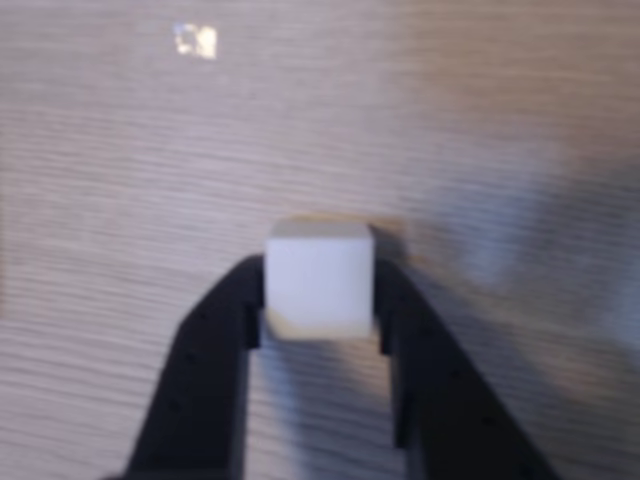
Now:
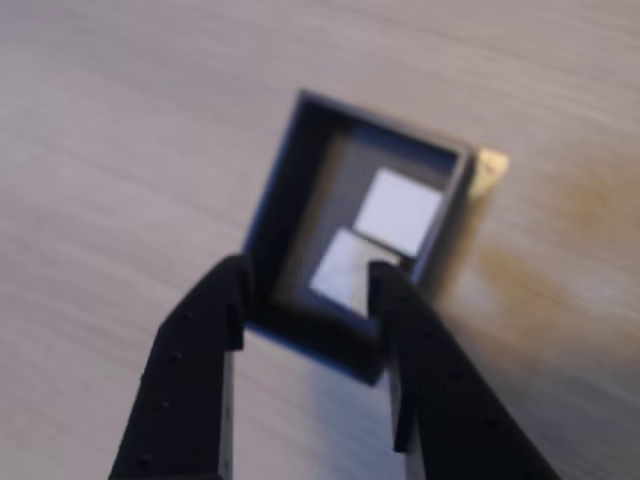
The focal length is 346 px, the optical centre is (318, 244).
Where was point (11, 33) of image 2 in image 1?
out of view
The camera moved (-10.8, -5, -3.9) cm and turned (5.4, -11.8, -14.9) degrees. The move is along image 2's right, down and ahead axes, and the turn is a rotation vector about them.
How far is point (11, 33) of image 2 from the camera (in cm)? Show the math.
Same point in image 1: out of view, so can't triangulate
Depth ~ 15.6 cm
